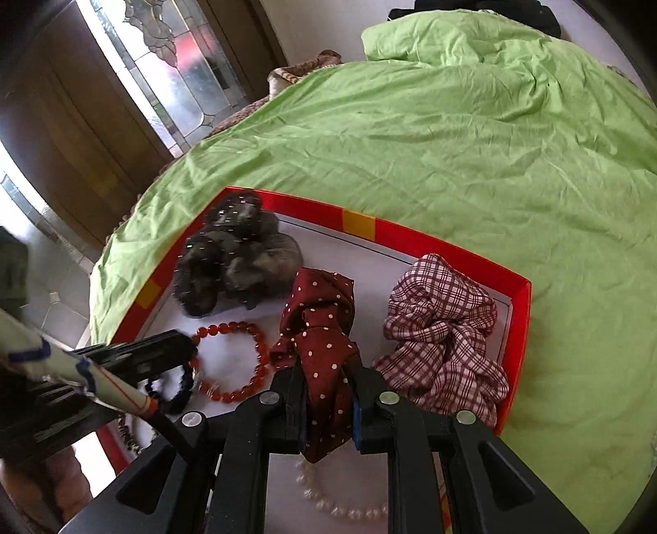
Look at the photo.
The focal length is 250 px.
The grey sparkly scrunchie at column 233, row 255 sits 14 centimetres from the camera.
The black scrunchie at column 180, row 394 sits 14 centimetres from the camera.
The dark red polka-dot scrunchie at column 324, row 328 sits 10 centimetres from the camera.
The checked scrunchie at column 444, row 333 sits 11 centimetres from the camera.
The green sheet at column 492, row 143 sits 21 centimetres from the camera.
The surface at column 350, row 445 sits 11 centimetres from the camera.
